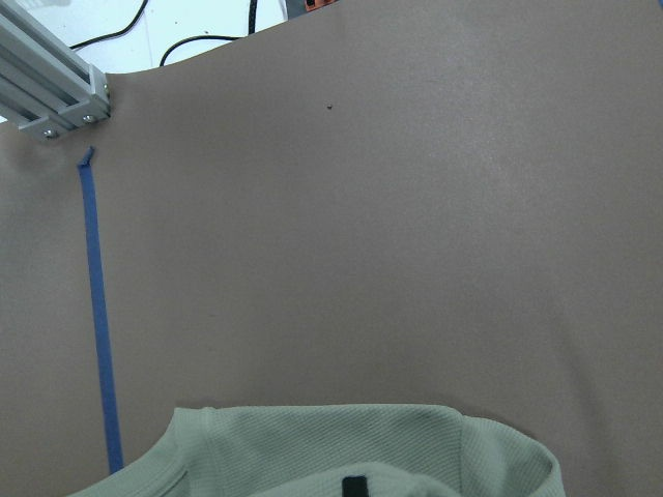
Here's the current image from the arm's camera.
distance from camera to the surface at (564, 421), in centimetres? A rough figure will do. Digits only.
25
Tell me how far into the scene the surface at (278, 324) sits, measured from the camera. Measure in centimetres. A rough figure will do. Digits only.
29
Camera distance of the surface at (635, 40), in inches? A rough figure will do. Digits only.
11
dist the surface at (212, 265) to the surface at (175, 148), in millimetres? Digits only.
94
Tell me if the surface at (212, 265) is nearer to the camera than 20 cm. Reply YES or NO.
NO
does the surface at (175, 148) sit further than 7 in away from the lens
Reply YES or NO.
YES
